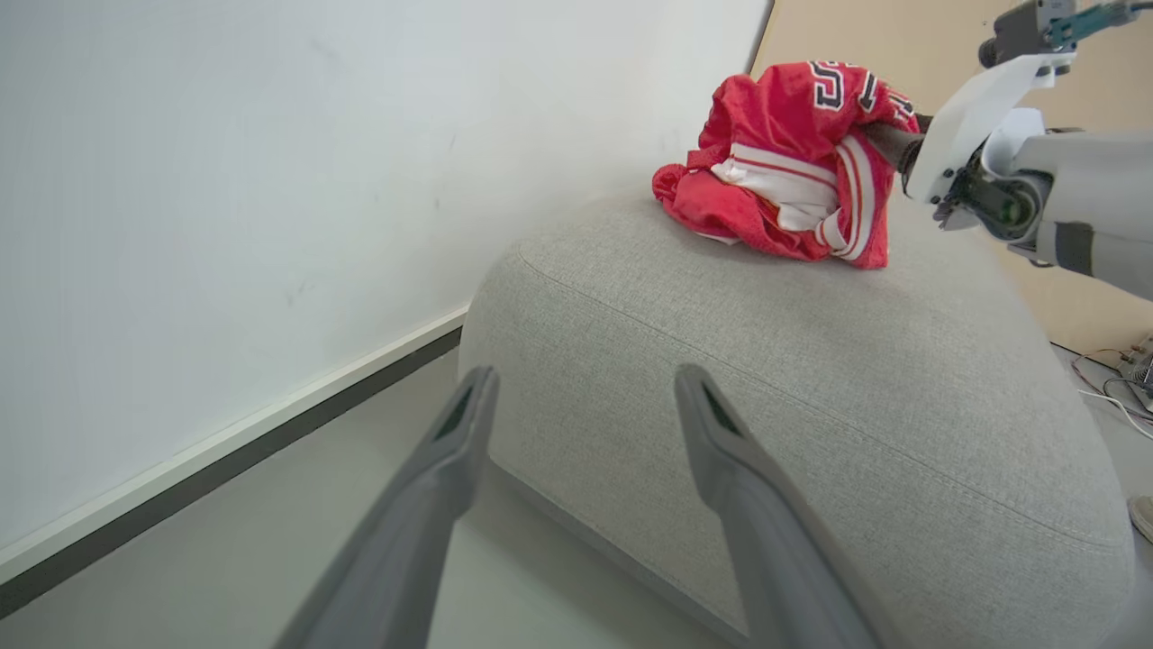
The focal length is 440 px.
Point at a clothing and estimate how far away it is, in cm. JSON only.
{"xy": [782, 186], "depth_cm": 38.5}
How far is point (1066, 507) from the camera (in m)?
0.265
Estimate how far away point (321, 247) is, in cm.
48.4
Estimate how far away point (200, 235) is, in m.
0.379
